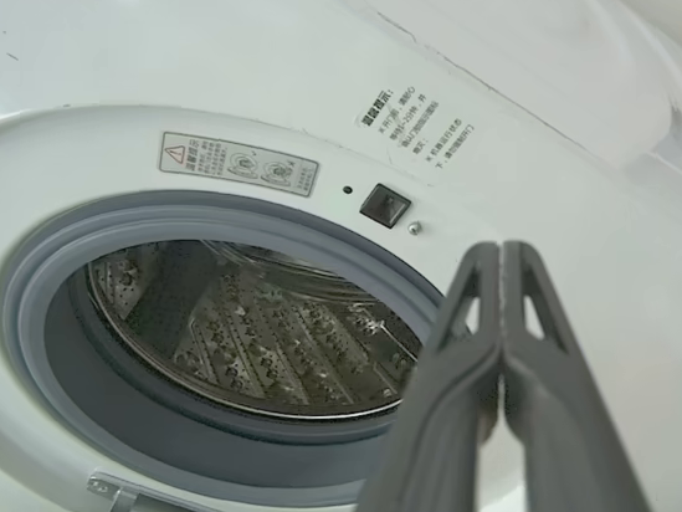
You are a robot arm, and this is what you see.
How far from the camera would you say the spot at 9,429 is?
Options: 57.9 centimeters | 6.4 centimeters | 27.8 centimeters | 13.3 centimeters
57.9 centimeters

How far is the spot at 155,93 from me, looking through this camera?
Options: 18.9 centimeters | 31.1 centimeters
31.1 centimeters

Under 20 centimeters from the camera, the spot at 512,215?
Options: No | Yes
No

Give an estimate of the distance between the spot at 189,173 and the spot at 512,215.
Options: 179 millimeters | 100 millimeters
179 millimeters

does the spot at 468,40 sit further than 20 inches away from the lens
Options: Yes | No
No

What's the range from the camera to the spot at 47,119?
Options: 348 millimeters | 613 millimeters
348 millimeters

